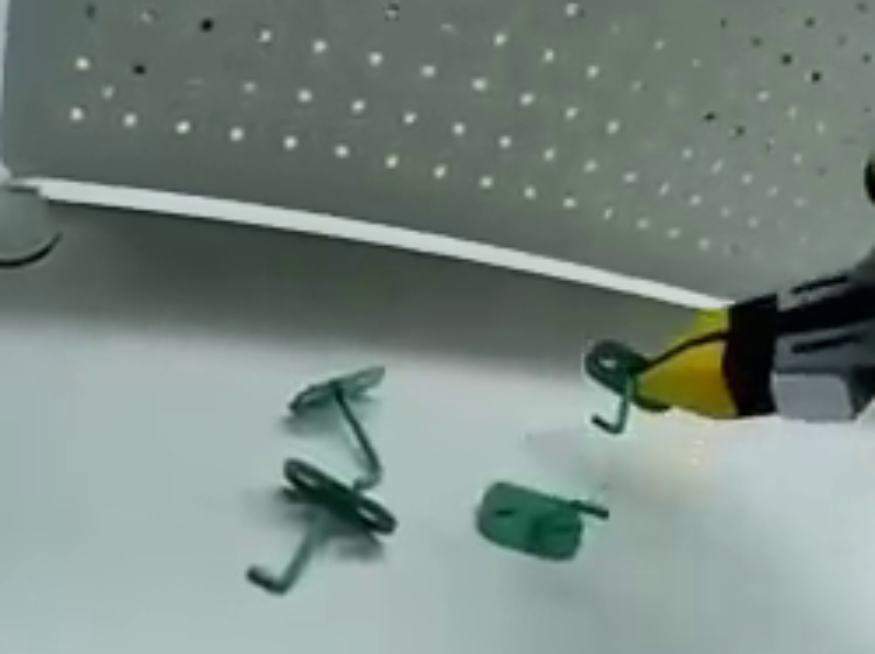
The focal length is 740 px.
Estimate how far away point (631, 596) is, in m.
0.295
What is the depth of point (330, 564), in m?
0.254
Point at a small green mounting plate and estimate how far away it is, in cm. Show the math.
Position in the image: (530, 522)
Opposite edges: (481, 510), (583, 535)
Apparent size = sqrt((583 - 481)^2 + (535 - 510)^2) = 105 px
Real size: about 4.3 cm
Distance from the camera = focal length * real size / apparent size = 740 * 4.3 / 105 = 30.3 cm
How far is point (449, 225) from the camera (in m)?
0.389
